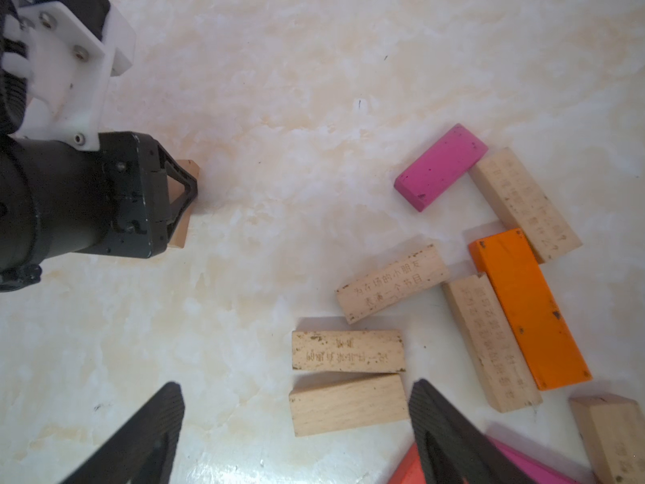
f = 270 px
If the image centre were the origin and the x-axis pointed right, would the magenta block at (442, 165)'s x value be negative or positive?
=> positive
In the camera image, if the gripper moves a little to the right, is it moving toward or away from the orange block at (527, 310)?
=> toward
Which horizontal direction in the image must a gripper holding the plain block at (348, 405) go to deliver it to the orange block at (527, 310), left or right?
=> right
